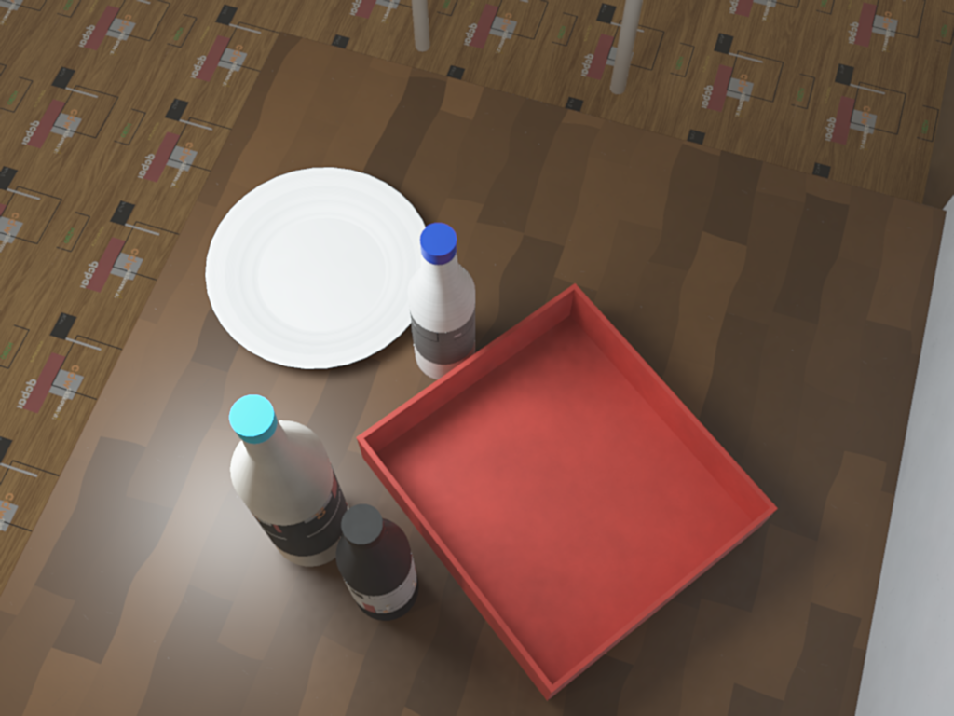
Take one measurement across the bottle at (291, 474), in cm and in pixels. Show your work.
True size ≈ 7.3 cm
Edge pixels: (247, 506), (325, 451)
Size in the image = √((325 - 247)² + (506 - 451)²) = 95 px
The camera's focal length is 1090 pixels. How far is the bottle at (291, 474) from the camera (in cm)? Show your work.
Depth = focal length · true size / size in the image = 1090 · 7.3 / 95 = 83.8 cm
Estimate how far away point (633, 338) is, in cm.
110.6
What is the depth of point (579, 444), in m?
1.06
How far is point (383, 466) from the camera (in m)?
0.99
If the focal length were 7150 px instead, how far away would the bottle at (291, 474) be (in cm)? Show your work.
Depth = focal length · true size / size in the image = 7150 · 7.3 / 95 = 549.4 cm
